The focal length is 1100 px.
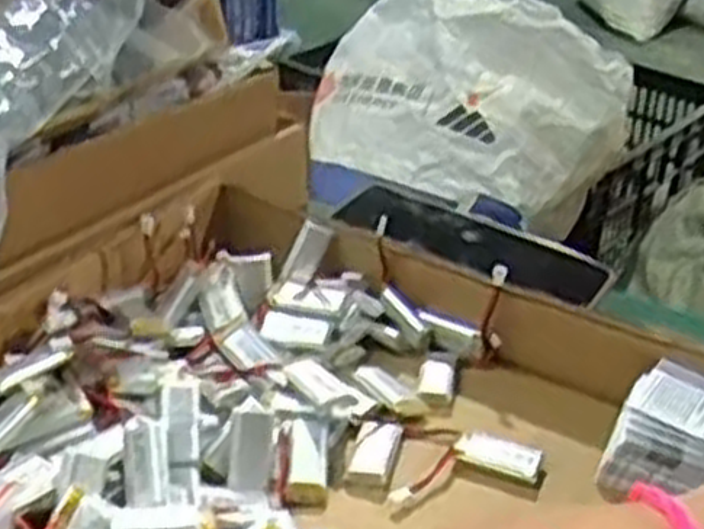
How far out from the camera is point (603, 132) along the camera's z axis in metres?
1.345

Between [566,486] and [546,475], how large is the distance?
0.034 feet

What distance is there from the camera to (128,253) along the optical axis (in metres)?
0.599

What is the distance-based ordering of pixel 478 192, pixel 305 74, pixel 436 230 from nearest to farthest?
pixel 436 230, pixel 478 192, pixel 305 74

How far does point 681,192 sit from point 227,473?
153.9 centimetres

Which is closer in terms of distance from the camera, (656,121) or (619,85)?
(619,85)

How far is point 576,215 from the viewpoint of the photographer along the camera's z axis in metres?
1.655

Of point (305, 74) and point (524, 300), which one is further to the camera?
point (305, 74)

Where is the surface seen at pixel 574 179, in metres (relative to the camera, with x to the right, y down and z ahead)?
(0.285, -0.109, 1.401)

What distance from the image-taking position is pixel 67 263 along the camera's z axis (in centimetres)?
56.7

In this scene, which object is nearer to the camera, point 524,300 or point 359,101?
point 524,300

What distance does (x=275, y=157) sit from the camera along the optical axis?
2.310ft

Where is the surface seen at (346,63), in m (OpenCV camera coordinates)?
(-0.008, -0.264, 1.446)

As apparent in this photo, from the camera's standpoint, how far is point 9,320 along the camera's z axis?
0.539 m

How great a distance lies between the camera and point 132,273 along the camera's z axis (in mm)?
603

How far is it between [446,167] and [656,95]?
785 mm

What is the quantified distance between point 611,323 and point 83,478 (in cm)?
26.3

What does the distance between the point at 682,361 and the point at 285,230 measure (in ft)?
0.784

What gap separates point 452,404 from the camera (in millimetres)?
563

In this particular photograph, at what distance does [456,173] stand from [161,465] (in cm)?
87.6

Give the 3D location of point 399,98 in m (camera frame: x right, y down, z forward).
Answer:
(0.059, -0.205, 1.357)

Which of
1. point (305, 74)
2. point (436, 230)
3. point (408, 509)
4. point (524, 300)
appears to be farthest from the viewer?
point (305, 74)

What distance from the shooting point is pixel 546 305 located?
56.2 cm
